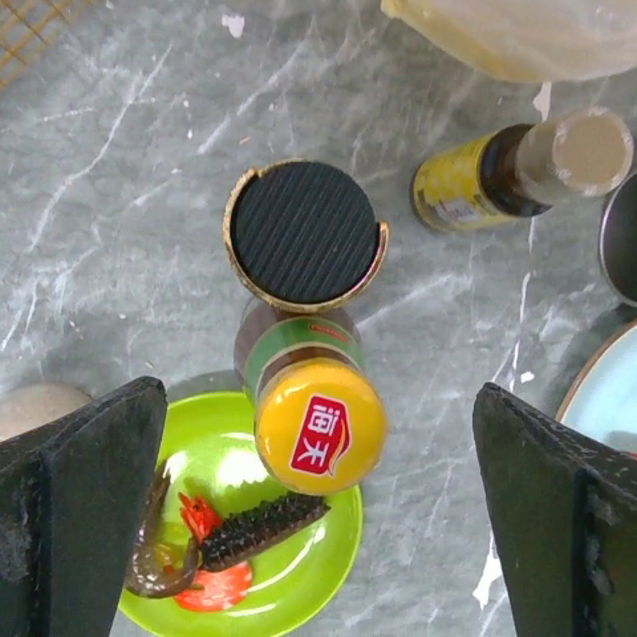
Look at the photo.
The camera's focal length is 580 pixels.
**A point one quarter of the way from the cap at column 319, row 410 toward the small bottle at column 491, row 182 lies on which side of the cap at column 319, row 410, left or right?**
right

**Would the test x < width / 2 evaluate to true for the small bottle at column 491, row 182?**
no

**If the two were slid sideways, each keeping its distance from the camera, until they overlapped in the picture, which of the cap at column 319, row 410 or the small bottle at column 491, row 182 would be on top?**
the cap

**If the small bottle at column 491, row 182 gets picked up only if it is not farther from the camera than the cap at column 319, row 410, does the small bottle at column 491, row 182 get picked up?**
no

